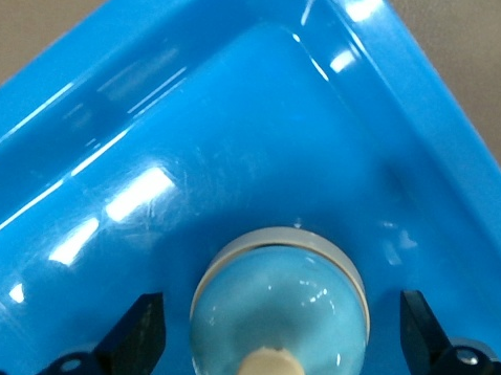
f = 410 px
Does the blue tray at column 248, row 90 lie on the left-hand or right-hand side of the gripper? left
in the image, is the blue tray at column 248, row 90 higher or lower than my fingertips higher
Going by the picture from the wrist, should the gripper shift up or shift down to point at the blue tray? up
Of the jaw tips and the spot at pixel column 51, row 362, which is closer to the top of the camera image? the jaw tips
